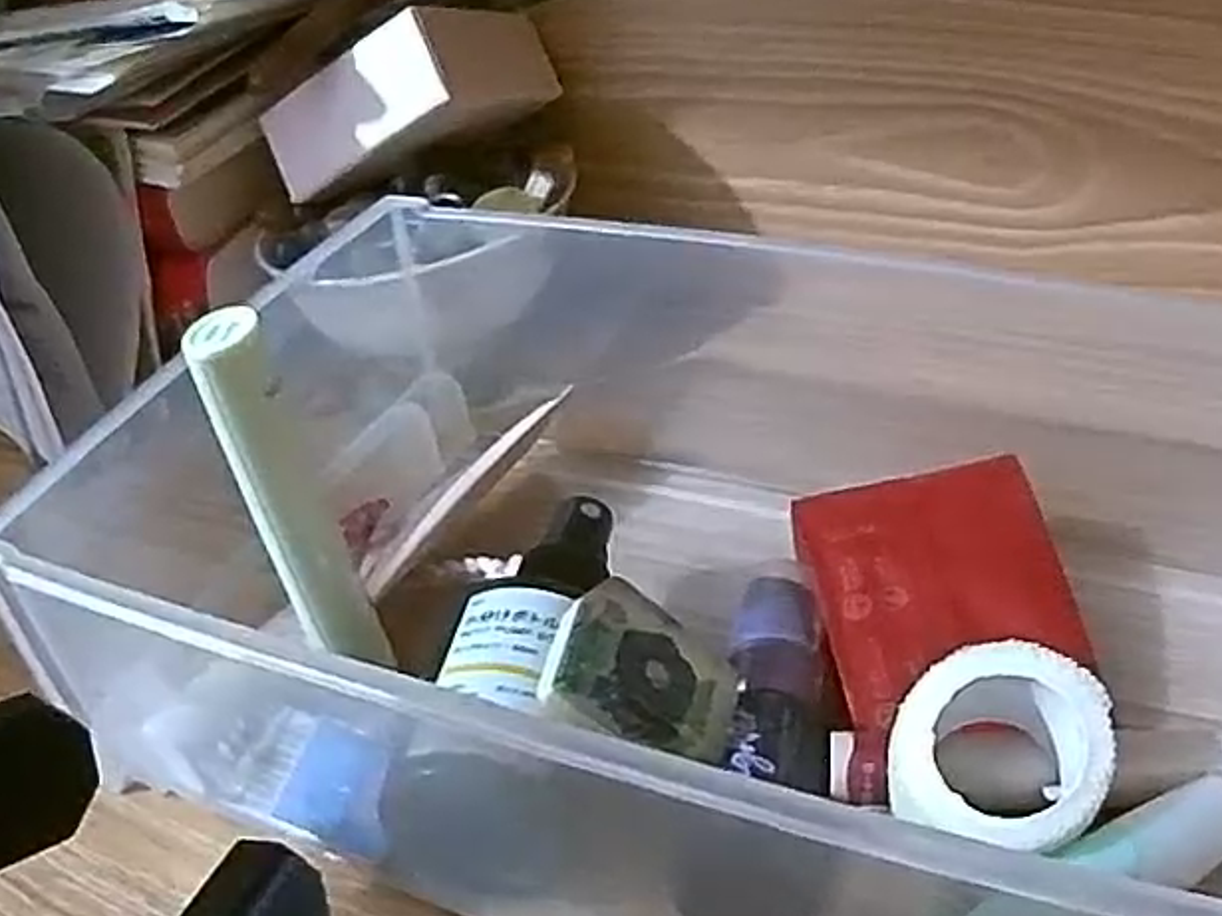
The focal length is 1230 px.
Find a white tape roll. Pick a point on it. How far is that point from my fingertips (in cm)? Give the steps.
Where the fingertips would meet: at (799, 872), depth ≈ 12.9 cm
White tape roll: at (1026, 686), depth ≈ 21.2 cm
Ahead = object depth − fingertip depth = 21.2 − 12.9 = 8.3 cm
Right of the fingertips ≈ 4.0 cm
Down from the fingertips ≈ -1.0 cm
Straight-line distance = √(ahead² + right² + down²) = √(8.3² + 4.0² + (-1.0)²) = 9.3 cm
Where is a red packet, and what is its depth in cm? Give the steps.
Position in the image: (936, 561)
Edges: (832, 651), (1073, 599)
Span in pixels = √((1073 − 832)² + (651 − 599)²) = 247 px
Physical span ≈ 5.4 cm
Depth = focal length × physical span / span in pixels = 1230 × 5.4 / 247 = 26.9 cm
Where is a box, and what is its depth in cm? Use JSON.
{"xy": [430, 76], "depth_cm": 33.6}
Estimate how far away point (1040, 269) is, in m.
0.384
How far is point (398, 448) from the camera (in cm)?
34.0
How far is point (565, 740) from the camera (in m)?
0.173
